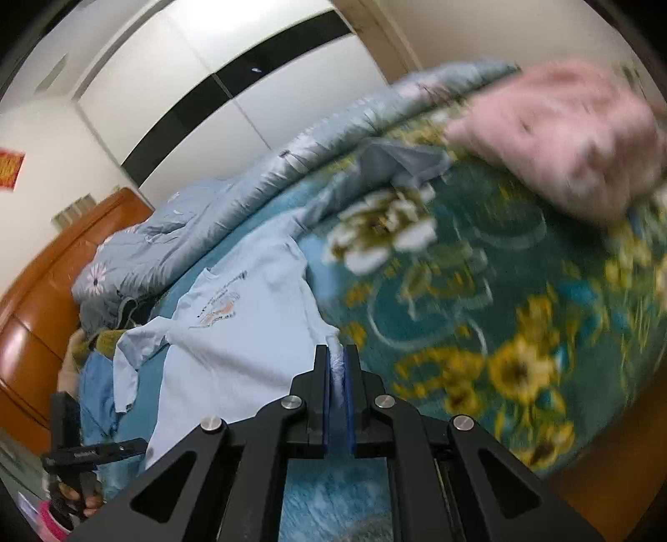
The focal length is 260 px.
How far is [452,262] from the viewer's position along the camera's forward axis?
198mm

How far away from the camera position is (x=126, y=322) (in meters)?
0.541

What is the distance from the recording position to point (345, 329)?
0.716 ft

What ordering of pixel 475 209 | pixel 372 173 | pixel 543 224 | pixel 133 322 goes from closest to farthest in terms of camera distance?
pixel 543 224, pixel 475 209, pixel 372 173, pixel 133 322

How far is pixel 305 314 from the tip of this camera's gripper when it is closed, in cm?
12.0

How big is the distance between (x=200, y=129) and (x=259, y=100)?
47.9cm

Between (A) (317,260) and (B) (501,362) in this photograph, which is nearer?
(B) (501,362)

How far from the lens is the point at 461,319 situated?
6.45 inches

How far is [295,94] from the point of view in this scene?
1.429m

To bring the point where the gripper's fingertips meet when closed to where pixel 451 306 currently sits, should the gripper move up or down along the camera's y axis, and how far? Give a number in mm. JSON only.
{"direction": "up", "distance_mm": 22}

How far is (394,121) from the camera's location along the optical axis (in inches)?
22.12

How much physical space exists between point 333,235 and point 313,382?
26.6cm

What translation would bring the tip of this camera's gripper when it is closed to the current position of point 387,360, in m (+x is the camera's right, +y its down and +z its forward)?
(0.038, 0.017, 0.048)

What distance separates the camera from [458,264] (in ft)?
0.633

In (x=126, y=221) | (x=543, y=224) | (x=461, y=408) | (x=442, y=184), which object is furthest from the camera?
(x=126, y=221)

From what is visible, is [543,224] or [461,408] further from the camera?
[543,224]

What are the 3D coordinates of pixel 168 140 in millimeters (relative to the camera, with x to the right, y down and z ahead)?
(-1244, -1108, 1412)

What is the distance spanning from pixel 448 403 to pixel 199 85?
2133 millimetres

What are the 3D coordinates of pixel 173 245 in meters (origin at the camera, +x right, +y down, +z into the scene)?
(-0.572, -0.147, 0.784)

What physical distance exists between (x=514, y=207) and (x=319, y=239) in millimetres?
251

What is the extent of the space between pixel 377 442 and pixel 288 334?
0.182m

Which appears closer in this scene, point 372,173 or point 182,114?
point 372,173

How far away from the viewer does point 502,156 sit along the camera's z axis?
0.182 m

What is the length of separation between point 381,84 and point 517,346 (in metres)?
2.048

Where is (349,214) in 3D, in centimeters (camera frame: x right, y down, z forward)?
(2.4, -10.4, 35.8)

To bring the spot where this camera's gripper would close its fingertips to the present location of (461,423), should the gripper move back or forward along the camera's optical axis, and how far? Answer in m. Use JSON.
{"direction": "back", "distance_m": 0.066}

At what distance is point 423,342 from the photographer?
0.171 meters
